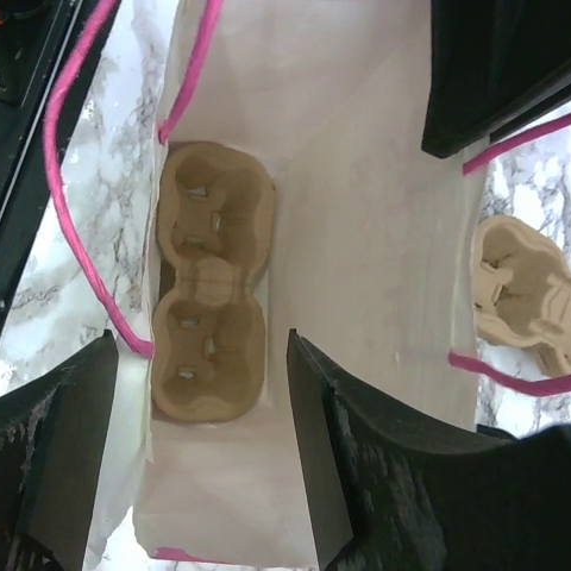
Q1. Is the paper bag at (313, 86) beyond where the jaws end up after a 14 centimeters advance along their pointing direction? Return JSON.
A1. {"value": true}

Q2. Does reaching the paper bag mean moving the hand left or right? Return JSON.
A2. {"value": "right"}

